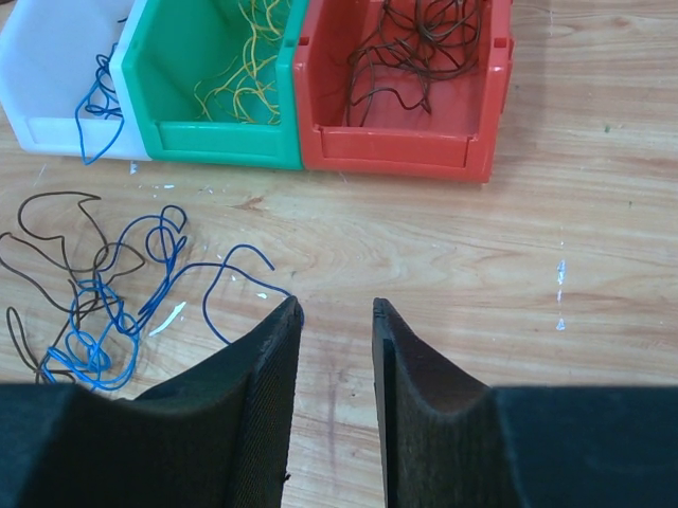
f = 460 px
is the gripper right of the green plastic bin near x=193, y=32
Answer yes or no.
Yes

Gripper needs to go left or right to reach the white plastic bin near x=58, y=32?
Left

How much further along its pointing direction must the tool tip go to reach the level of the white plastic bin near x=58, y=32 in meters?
0.295 m

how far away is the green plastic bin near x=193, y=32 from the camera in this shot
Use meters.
0.348 m

